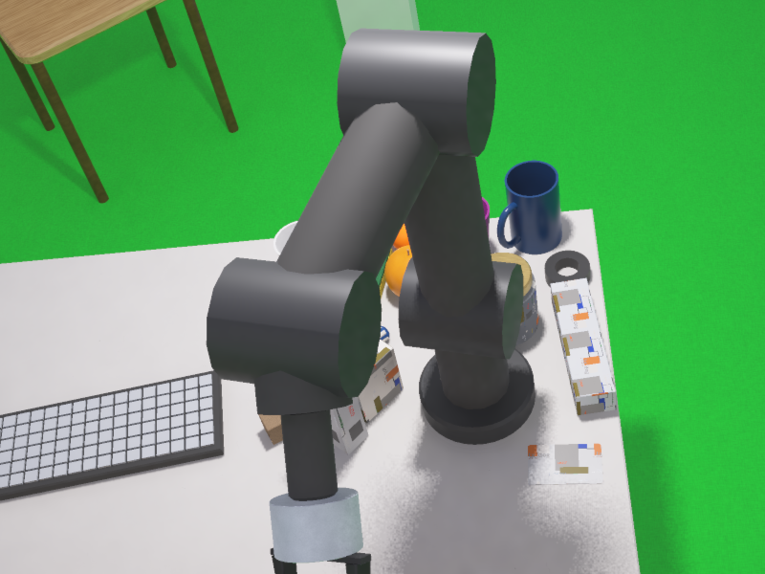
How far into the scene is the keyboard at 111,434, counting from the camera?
About 141 cm from the camera.
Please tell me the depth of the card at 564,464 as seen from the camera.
129 cm.
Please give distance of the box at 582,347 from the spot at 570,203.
Roughly 118 cm.
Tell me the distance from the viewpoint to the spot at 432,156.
I'd say 97 cm.
